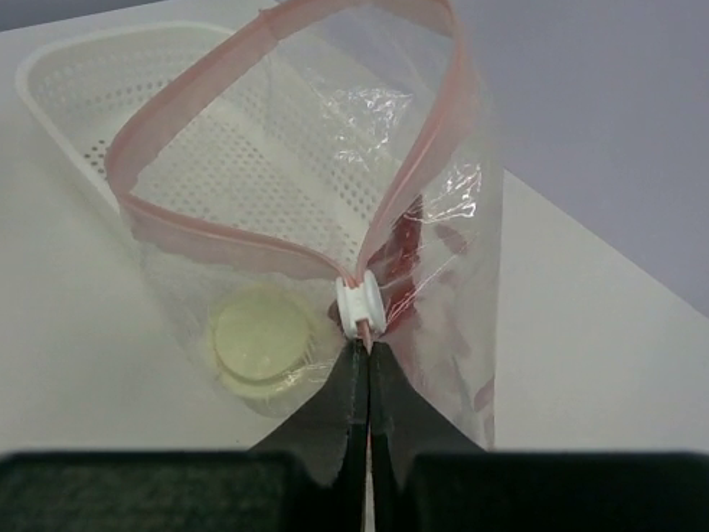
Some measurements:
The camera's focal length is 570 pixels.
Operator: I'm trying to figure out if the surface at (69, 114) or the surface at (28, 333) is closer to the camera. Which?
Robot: The surface at (28, 333)
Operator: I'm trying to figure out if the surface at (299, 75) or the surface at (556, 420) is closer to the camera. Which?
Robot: The surface at (556, 420)
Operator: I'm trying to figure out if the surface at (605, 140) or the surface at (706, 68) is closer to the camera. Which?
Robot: The surface at (706, 68)
